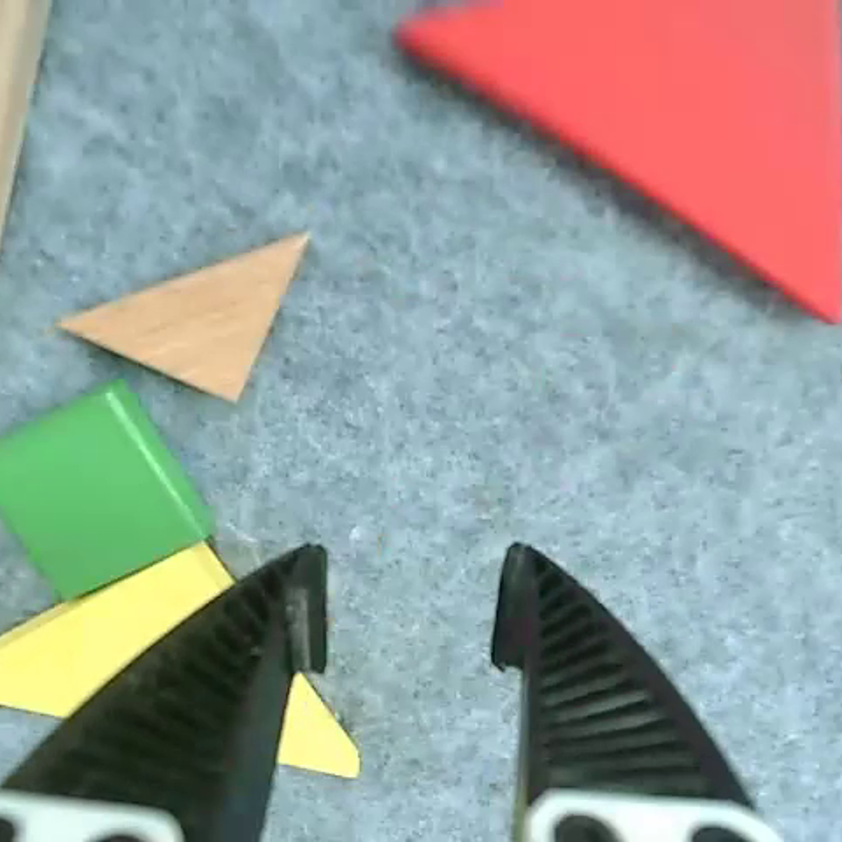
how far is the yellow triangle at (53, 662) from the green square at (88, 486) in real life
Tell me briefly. approx 4.3 cm
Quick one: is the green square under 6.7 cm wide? yep
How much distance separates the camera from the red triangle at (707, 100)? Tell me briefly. Around 13.4 cm.
